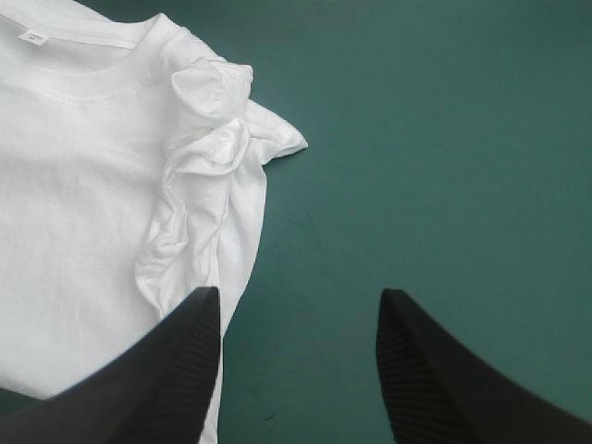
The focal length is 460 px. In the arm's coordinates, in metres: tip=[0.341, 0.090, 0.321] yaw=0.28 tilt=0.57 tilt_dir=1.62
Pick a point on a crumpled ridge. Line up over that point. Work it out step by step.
Crumpled ridge: pixel (197, 172)
Where the gripper would land: (249, 299)
Offset right in the picture ~ -0.043 m
Offset up in the picture ~ 0.087 m
Picture right, in the arm's axes = (cos(yaw), sin(yaw)) = (cos(0.28), sin(0.28)) = (0.961, 0.276)
Picture up, in the arm's axes = (-sin(yaw), cos(yaw)) = (-0.276, 0.961)
Move = offset right * picture right + offset up * picture up = -0.043 * (0.961, 0.276) + 0.087 * (-0.276, 0.961) = (-0.065, 0.072) m
Goal = tip + move = (0.341, 0.090) + (-0.065, 0.072) = (0.276, 0.162) m
Distance to move = sqrt((-0.065)**2 + 0.072**2) = 0.097 m
Lined up before moving (within 0.02 m)? 0.097 >= 0.02, so no
